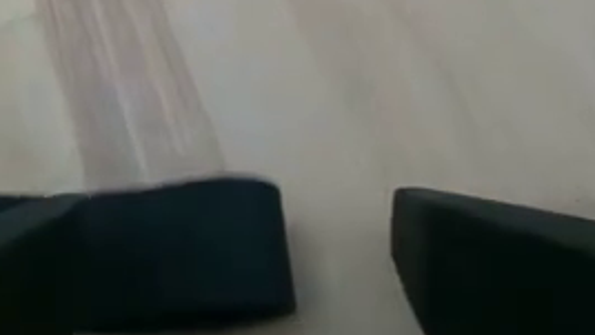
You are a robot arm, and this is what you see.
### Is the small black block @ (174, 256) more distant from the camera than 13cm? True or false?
False

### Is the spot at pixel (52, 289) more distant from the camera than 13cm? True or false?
False

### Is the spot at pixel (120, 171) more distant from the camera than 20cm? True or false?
False

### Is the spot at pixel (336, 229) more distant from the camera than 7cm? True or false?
True

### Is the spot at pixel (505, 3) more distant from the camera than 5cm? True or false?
True

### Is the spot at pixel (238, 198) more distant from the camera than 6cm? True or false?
True

